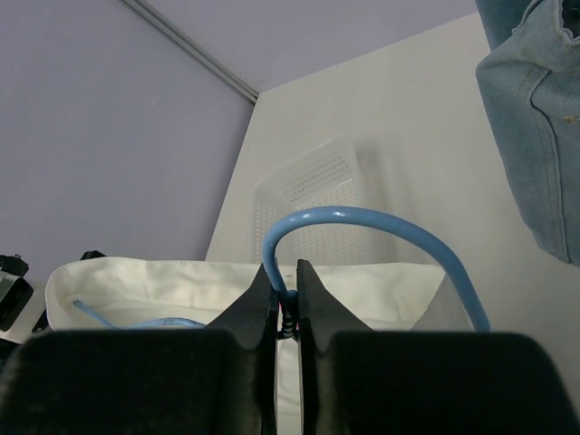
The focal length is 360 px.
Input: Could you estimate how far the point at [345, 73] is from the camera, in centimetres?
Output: 87.8 centimetres
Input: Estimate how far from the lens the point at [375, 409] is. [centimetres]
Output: 3.5 centimetres
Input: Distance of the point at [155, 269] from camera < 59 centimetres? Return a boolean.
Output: True
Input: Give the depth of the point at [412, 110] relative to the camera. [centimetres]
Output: 70.0 centimetres
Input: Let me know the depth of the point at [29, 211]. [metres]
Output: 0.725 metres
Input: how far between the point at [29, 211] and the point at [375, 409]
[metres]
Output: 0.886 metres
